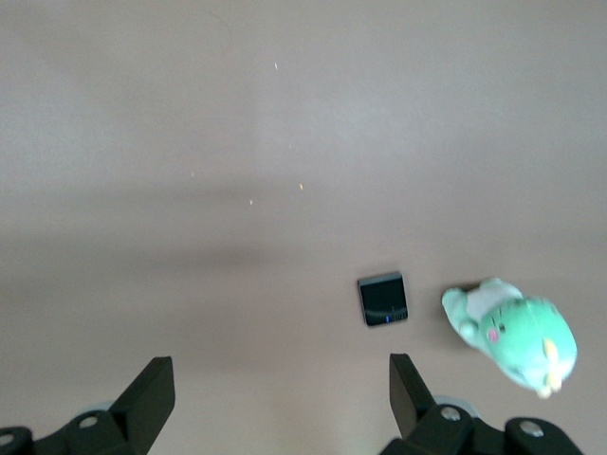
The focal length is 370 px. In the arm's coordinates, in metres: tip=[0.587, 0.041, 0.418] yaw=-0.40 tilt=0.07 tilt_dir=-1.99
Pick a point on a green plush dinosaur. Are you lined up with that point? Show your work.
Green plush dinosaur: pixel (522, 331)
Where the gripper would land: (296, 216)
Error right in the picture ~ 0.276 m
Error up in the picture ~ -0.120 m
Picture right, in the arm's axes = (cos(yaw), sin(yaw)) = (cos(-0.40), sin(-0.40)) = (0.921, -0.389)
Picture up, in the arm's axes = (-sin(yaw), cos(yaw)) = (0.389, 0.921)
Move = error right * picture right + error up * picture up = 0.276 * (0.921, -0.389) + (-0.120) * (0.389, 0.921) = (0.208, -0.218) m
New position = tip + move = (0.587, 0.041) + (0.208, -0.218) = (0.795, -0.177) m
Length of the move = sqrt(0.208**2 + (-0.218)**2) = 0.301 m
Lined up (within 0.02 m)? 0.301 >= 0.02, so no
